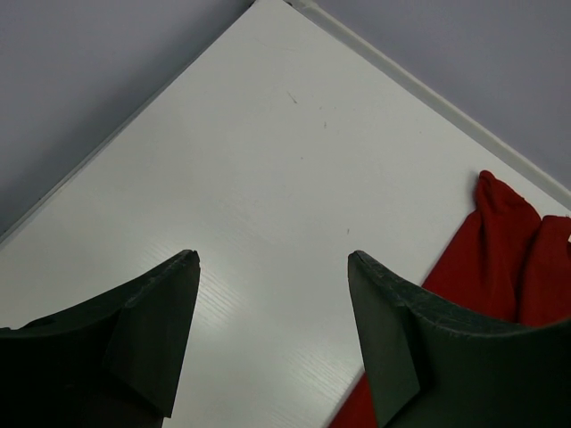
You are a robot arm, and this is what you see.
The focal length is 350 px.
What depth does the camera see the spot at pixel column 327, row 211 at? about 42.1 cm
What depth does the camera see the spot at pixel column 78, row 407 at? about 6.7 cm
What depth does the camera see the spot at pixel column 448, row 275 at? about 43.2 cm
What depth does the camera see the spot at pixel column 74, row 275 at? about 33.7 cm
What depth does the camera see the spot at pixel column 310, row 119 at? about 45.3 cm
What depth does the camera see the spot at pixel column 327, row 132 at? about 45.4 cm
